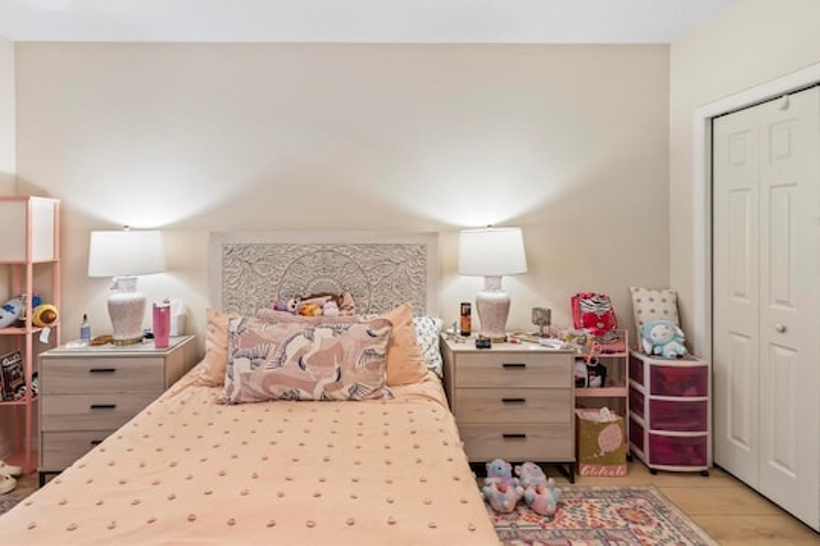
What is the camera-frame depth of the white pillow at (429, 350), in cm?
300.0
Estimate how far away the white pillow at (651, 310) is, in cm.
318.8
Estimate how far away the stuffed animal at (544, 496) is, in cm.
251.3
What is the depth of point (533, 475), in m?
2.68
